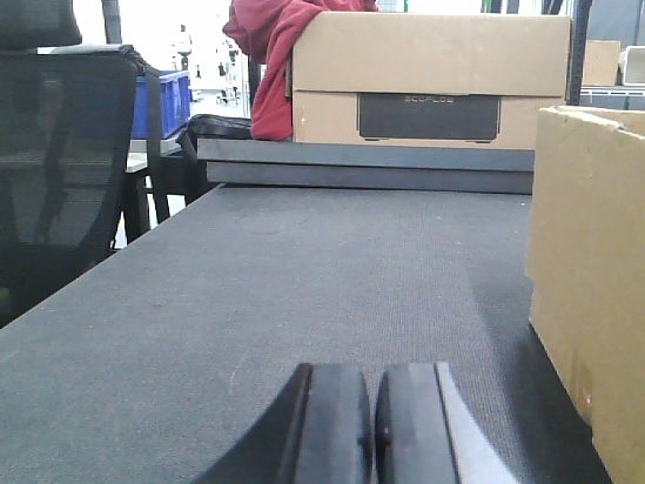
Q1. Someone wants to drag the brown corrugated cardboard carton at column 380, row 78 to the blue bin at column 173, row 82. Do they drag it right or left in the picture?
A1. left

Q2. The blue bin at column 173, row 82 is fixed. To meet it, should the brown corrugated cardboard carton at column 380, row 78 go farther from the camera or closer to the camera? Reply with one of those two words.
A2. farther

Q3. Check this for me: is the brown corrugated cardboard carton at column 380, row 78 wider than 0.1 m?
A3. Yes.

